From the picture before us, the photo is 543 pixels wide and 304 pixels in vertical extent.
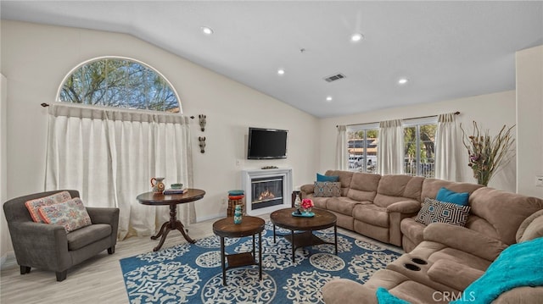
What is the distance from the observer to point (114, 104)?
3641 mm

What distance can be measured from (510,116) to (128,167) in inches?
247

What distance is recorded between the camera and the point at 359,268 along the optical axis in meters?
2.58

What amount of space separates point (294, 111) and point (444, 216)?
13.4 ft

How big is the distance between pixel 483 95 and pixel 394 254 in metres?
3.17

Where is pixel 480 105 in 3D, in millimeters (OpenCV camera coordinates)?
(3609, -805, 3740)

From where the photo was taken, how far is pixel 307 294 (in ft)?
6.95

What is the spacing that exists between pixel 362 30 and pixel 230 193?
3.54 m

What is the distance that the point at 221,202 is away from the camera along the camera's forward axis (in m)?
4.62

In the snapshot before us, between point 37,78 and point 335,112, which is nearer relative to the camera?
point 37,78

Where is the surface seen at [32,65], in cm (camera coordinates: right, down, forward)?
(-332, -120, 301)

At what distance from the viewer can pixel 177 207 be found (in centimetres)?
399

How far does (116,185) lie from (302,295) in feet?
10.6

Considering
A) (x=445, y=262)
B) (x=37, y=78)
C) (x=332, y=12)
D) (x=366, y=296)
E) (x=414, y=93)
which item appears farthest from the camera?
(x=414, y=93)

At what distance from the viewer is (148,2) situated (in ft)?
8.95

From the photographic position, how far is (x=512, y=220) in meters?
2.01

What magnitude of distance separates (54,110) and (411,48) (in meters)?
5.02

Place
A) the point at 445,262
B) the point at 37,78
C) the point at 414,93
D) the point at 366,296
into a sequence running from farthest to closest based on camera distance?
the point at 414,93, the point at 37,78, the point at 445,262, the point at 366,296

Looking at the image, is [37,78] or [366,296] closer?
[366,296]

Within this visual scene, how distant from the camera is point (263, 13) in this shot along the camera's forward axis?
263 cm

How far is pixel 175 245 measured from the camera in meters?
3.29

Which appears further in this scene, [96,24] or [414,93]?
[414,93]

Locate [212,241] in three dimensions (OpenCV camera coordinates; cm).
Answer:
(-92, 140, 338)
